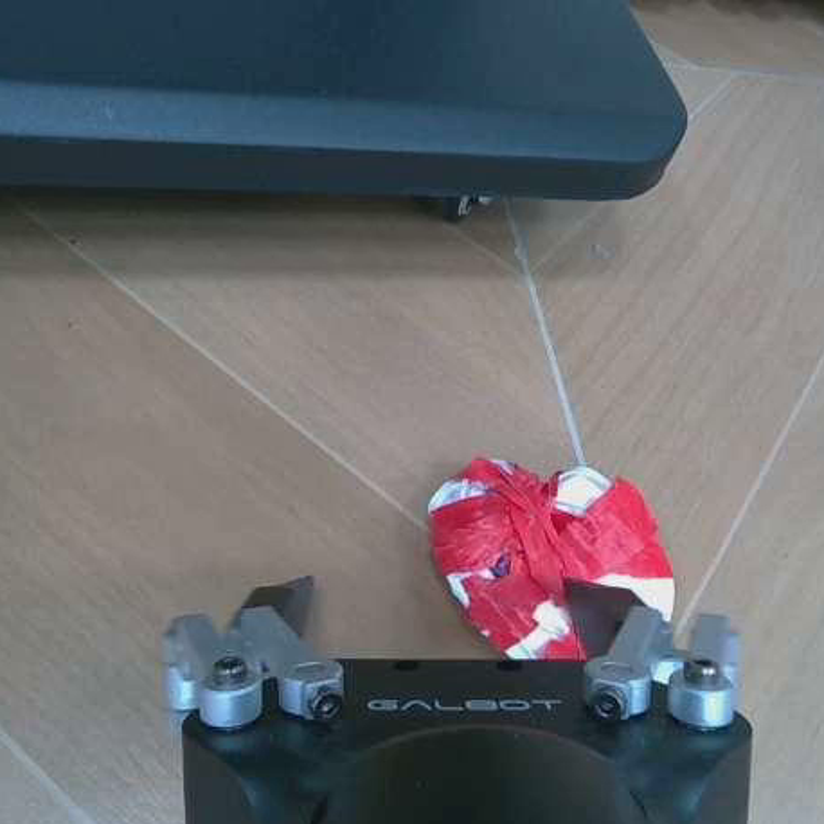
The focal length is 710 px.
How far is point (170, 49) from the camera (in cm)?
25.2
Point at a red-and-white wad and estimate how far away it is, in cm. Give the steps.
Pixel: (546, 556)
Edge pixels: (432, 557), (672, 564)
Size in pixels = √((672 − 432)² + (564 − 557)²) = 240 px
Actual size ≈ 8.3 cm
Distance = focal length × actual size / size in pixels = 710 × 8.3 / 240 = 24.6 cm
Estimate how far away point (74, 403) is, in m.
0.269
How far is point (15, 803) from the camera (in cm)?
20.0
